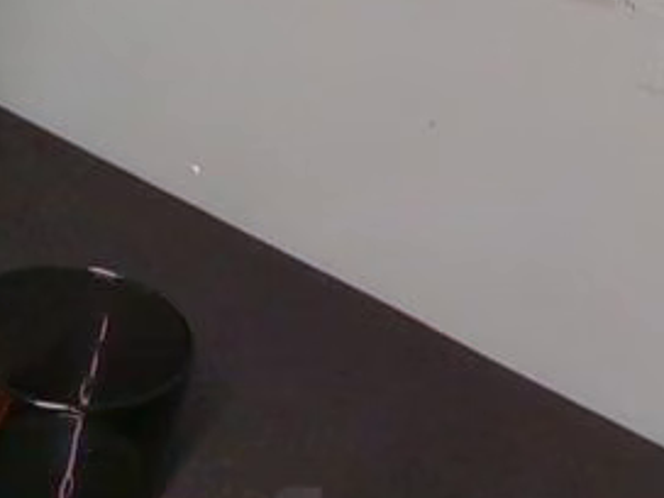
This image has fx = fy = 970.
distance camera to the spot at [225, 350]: 39.1 centimeters
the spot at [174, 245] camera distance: 44.6 centimeters
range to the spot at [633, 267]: 39.7 centimeters
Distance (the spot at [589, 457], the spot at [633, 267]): 8.2 centimeters
